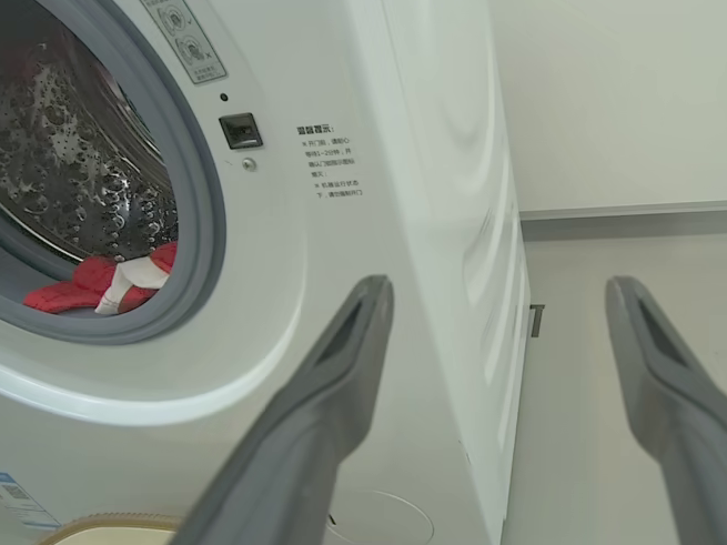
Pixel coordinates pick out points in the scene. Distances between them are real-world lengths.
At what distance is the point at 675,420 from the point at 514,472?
1.952 ft

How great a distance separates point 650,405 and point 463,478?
0.397 metres

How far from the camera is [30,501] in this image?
66.6 cm

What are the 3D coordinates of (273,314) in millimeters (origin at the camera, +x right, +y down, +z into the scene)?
(-65, 30, 412)

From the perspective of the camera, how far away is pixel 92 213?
1.879ft

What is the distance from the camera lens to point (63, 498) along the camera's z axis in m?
0.640

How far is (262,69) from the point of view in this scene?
0.301 meters

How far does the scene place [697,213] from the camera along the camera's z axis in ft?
3.098

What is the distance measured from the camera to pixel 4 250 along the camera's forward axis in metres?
0.545

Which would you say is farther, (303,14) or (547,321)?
(547,321)

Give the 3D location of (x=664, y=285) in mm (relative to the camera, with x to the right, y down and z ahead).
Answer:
(474, 19, 799)

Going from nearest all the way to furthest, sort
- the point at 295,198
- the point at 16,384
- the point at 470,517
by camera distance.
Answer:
the point at 295,198 < the point at 470,517 < the point at 16,384

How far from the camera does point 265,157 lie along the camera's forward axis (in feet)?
1.135

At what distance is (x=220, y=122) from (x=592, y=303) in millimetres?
655

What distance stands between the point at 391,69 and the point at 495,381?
1.114 feet

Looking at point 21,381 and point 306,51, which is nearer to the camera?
point 306,51

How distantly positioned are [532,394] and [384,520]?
289 millimetres

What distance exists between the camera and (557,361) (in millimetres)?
738

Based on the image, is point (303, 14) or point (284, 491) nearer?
point (284, 491)

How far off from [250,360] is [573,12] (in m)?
0.672

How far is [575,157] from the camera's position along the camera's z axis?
0.870 metres

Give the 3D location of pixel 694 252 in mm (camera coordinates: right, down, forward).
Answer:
(562, -37, 850)

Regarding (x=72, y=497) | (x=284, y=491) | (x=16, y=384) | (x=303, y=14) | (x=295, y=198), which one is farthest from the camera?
(x=72, y=497)
